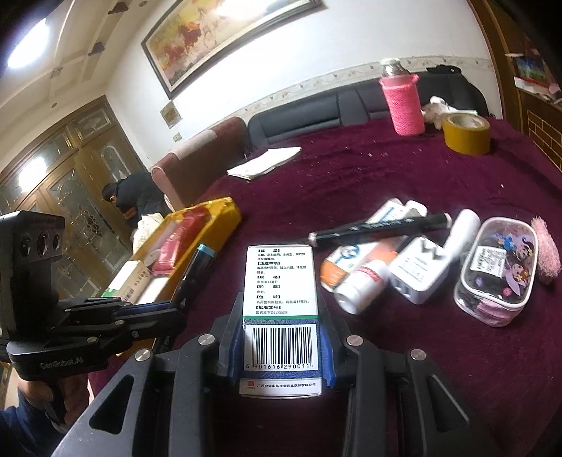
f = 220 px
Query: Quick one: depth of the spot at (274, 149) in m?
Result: 0.671
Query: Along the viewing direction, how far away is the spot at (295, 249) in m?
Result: 0.113
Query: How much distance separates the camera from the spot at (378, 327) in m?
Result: 0.147
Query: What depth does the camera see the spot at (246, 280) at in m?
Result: 0.104
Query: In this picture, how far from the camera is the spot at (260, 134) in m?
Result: 1.559
